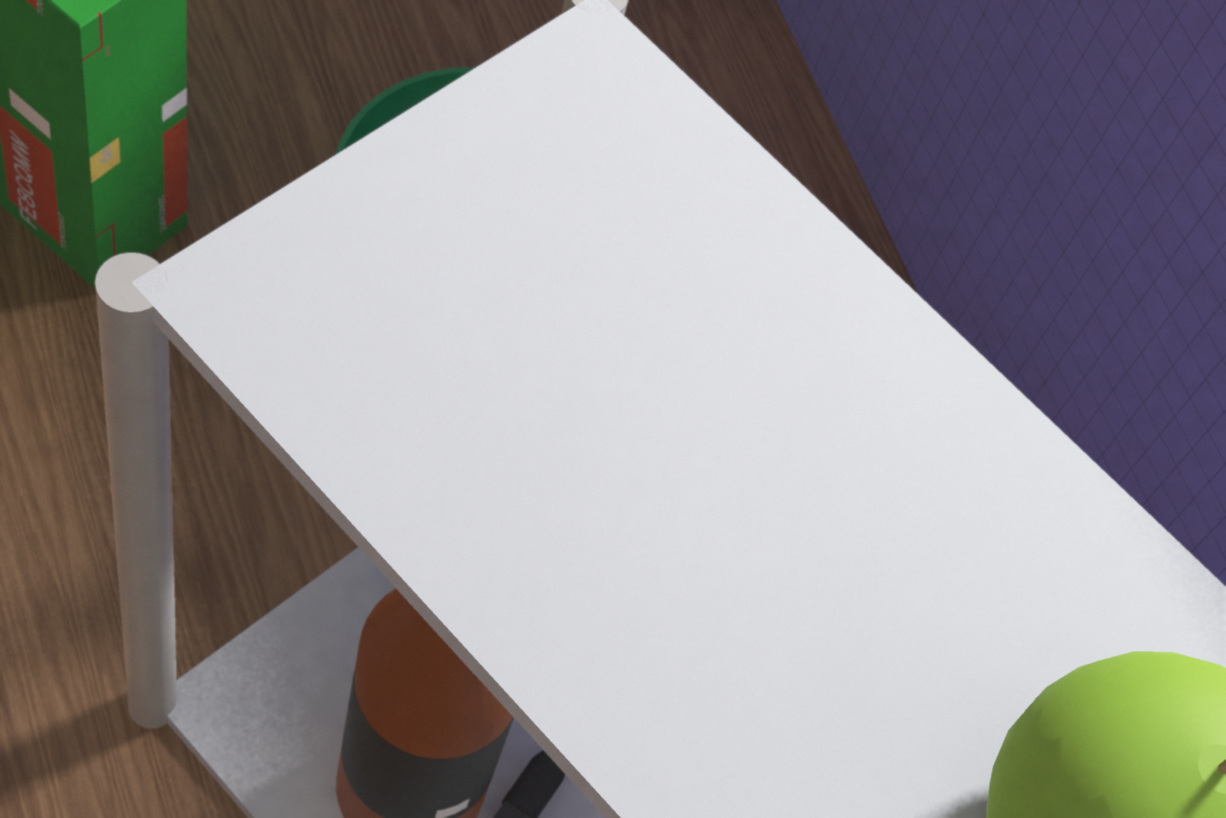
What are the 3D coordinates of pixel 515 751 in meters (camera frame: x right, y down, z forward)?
(-0.040, 0.141, 0.861)

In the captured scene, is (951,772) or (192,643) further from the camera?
(192,643)

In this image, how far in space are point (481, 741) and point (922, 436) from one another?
0.714 ft

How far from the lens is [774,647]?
55.7 cm

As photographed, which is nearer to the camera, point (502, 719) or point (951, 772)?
point (951, 772)

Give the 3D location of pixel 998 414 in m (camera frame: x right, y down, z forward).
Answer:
(0.111, 0.002, 0.605)

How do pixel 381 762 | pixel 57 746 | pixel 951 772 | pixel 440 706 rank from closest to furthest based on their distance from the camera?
1. pixel 951 772
2. pixel 440 706
3. pixel 381 762
4. pixel 57 746

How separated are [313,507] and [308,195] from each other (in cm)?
32.7

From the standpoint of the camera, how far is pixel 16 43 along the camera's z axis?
2.720 feet

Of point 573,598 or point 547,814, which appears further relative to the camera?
point 547,814

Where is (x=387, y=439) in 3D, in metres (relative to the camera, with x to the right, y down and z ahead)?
(-0.061, 0.008, 0.567)

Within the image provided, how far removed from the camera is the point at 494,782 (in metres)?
0.85

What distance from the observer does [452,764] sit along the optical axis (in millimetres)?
740

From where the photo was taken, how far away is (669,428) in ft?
1.92

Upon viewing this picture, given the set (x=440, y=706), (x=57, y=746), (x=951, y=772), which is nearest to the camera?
(x=951, y=772)

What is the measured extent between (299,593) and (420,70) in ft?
0.96

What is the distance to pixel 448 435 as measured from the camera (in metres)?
0.57

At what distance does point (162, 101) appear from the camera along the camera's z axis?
0.87 metres

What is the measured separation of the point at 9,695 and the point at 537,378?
36.4 centimetres

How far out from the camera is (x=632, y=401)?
1.923 ft

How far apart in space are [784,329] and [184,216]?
1.421ft

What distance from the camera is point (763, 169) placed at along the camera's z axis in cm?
63.4

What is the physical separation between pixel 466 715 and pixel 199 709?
182 millimetres
